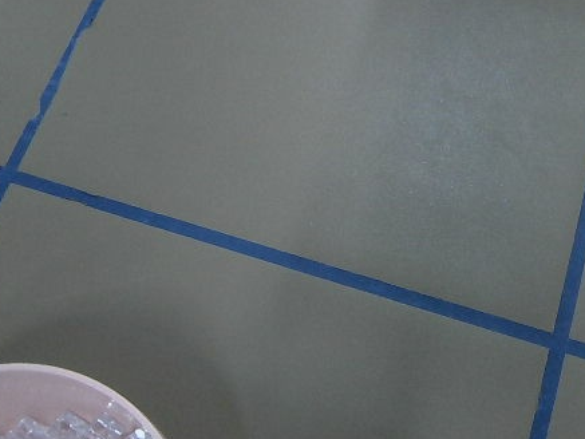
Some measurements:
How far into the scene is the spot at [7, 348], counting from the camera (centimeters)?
Approximately 42.3 centimeters.
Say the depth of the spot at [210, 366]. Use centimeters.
Approximately 40.5 centimeters.
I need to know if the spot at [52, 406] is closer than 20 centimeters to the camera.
No.
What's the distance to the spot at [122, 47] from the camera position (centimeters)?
Approximately 48.9 centimeters.
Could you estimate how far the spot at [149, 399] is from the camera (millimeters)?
Approximately 402 millimeters.
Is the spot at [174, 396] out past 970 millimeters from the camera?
No.
